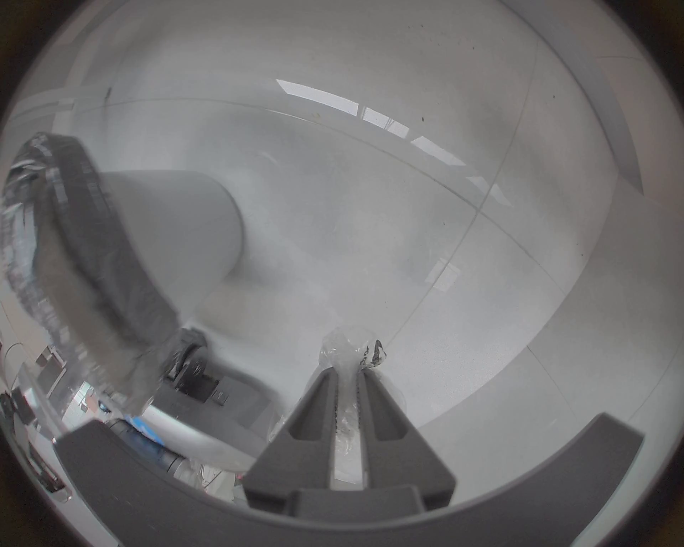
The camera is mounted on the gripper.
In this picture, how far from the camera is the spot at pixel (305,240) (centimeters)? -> It's 26.4 cm away.
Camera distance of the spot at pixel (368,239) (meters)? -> Roughly 0.263 m.
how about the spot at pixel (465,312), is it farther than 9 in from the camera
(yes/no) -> Yes
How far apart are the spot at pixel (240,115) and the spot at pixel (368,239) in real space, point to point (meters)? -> ~0.250 m
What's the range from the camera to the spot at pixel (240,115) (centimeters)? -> Around 17.6 cm.
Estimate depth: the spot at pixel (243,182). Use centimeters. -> Approximately 22.1 cm.
